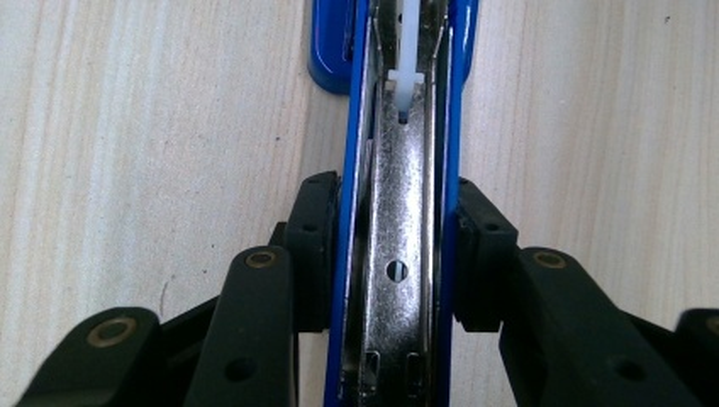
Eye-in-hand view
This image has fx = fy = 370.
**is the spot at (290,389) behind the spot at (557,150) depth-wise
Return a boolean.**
False

